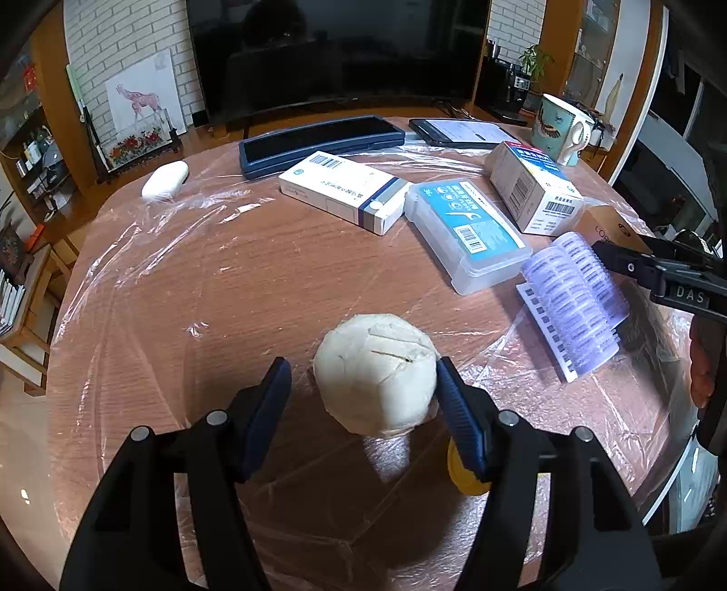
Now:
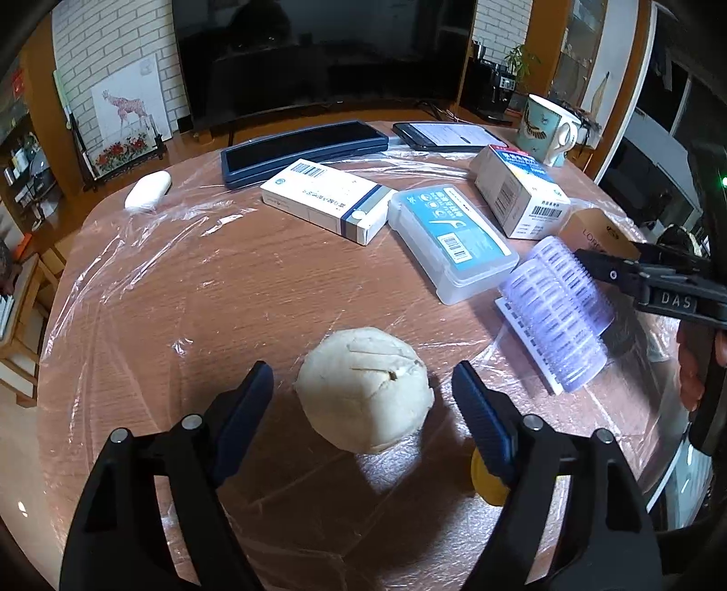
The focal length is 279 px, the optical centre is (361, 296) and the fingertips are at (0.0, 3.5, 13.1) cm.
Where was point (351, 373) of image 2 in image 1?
[369, 355]
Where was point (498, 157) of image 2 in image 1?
[513, 154]
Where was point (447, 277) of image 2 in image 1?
[462, 268]
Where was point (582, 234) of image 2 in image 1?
[595, 230]
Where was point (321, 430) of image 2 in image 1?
[336, 413]
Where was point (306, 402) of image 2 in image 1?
[323, 383]
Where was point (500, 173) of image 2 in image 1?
[514, 170]
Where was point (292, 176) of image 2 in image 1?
[310, 167]
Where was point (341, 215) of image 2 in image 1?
[358, 205]
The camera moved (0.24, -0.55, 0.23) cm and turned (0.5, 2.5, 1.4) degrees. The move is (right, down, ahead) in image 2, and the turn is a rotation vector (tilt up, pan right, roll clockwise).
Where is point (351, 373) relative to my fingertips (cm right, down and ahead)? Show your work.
Match in image 1: (369, 355)
Lens distortion: small
Corrected for the turn = (369, 355) rotated by (-0.5, -2.5, -1.4) degrees = (358, 357)
Disparity in y = 357 - 373 = -16 px
Pixels from centre = 357 - 296 = 61 px
Depth = (focal length * move down - pixels from centre * move ahead) / disparity = (279 * (-0.55) - 61 * 0.23) / (-16) = (-153.45 - 14.03) / (-16) = -167.48 / (-16) = 10.5 cm
Right of the camera = (x - centre x) * depth / focal length = (351 - 361) * 10.5 / 279 = -0.4 cm
Down from the camera = (y - centre y) * depth / focal length = (373 - 296) * 10.5 / 279 = 2.9 cm
Offset = (right, down, depth) - fingertips = (-0.4, 2.9, 10.5) - (0.0, 3.5, 13.1) = (-0.4, -0.6, -2.6) cm
Is that point where the fingertips would close? maybe
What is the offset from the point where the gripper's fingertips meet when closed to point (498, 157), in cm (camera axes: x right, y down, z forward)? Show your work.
Match in image 1: (513, 154)
Lens distortion: too large to triangulate
Depth by eye ≈ 18.6 cm
Right of the camera ≈ 11.1 cm
Down from the camera ≈ -11.2 cm
Offset = (right, down, depth) - fingertips = (11.1, -11.2, 18.6) - (0.0, 3.5, 13.1) = (11.1, -14.7, 5.5) cm
Is that point where the fingertips would close? no
